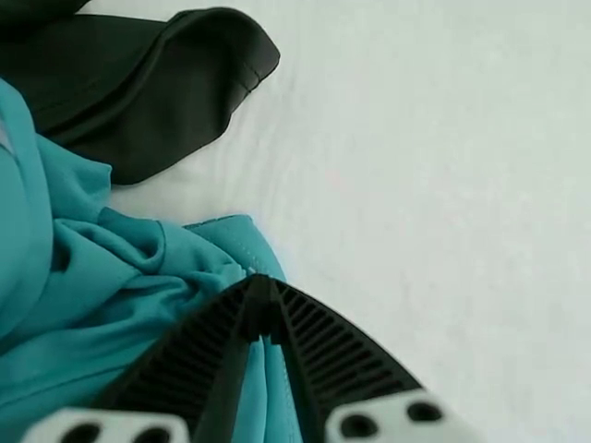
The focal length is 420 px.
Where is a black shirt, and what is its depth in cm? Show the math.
Pixel: (157, 92)
Edges: (132, 183), (140, 20)
Apparent span = sqrt((140 - 132)^2 + (183 - 20)^2) = 163 px
True span: about 6.5 cm
Depth = focal length * true span / apparent span = 420 * 6.5 / 163 = 16.7 cm
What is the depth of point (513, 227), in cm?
16.5
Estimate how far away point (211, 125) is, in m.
0.16
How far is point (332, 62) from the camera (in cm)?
17.9
